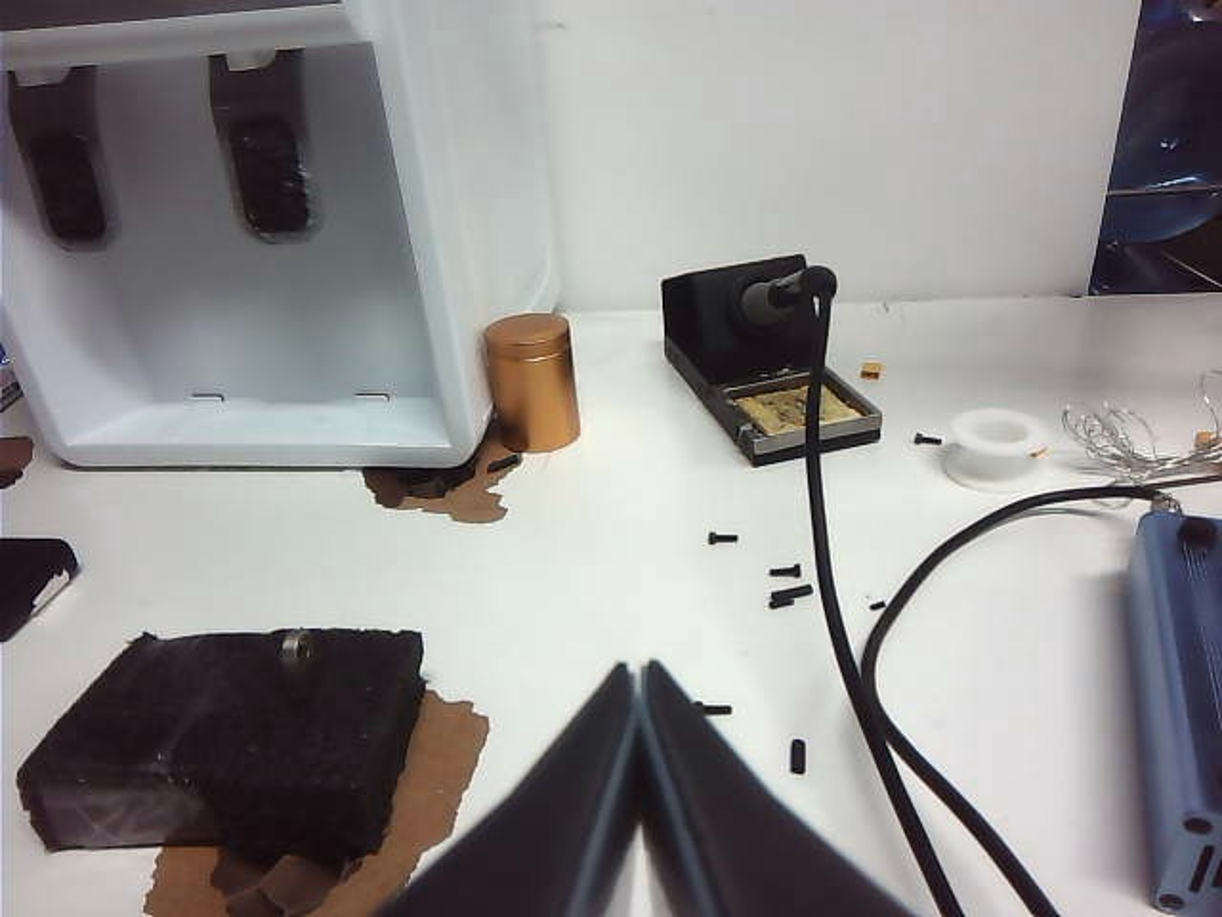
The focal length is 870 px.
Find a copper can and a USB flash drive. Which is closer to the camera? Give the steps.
Copper can: at (529, 383), depth ≈ 45.8 cm
USB flash drive: at (296, 648), depth ≈ 29.4 cm
Depths: 29.4 < 45.8
Closer: USB flash drive
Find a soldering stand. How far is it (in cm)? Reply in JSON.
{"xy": [764, 365], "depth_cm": 51.5}
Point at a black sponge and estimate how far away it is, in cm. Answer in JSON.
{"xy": [231, 742], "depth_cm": 27.1}
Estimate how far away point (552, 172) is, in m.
0.638
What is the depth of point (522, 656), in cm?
33.8
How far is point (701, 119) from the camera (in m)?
0.620
